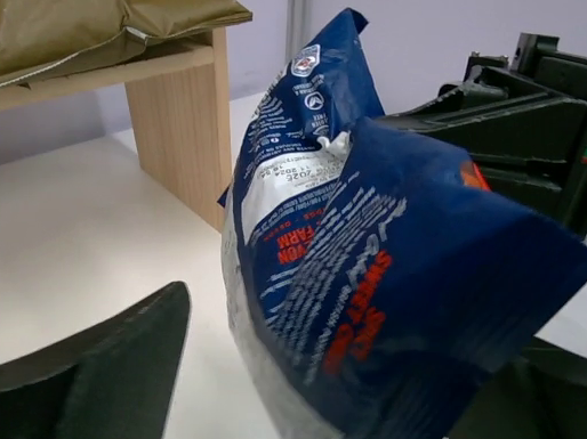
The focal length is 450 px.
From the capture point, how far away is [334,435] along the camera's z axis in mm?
112

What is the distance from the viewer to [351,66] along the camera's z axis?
174 millimetres

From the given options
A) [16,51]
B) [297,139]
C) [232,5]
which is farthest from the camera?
[232,5]

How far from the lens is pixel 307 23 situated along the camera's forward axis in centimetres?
85.3

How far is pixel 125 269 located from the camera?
47.8 cm

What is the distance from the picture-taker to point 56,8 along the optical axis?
0.932 ft

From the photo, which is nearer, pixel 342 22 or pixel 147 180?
pixel 342 22

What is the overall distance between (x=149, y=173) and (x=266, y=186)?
1.683ft

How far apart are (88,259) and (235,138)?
0.326m

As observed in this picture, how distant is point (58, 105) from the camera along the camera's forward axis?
25.72 inches

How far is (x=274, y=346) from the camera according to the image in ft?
0.415

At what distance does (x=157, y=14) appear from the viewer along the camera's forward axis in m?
0.322

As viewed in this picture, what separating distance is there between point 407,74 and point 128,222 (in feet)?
1.622

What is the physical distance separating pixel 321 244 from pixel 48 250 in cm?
47.0

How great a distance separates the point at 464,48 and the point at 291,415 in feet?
2.151

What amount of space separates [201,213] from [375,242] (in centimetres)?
47.2

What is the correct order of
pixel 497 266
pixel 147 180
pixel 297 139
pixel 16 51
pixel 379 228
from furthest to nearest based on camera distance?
pixel 147 180
pixel 16 51
pixel 297 139
pixel 379 228
pixel 497 266

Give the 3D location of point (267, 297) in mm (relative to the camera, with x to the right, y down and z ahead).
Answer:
(-8, 23, 132)

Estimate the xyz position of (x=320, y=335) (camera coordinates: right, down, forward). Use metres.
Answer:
(0.007, 0.029, 0.109)

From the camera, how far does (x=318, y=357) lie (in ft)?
0.362

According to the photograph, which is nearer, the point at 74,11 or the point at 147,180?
the point at 74,11

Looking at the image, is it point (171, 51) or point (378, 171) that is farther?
point (171, 51)

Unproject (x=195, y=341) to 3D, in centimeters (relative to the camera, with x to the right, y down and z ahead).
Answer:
(-8.9, 11.2, 40.6)
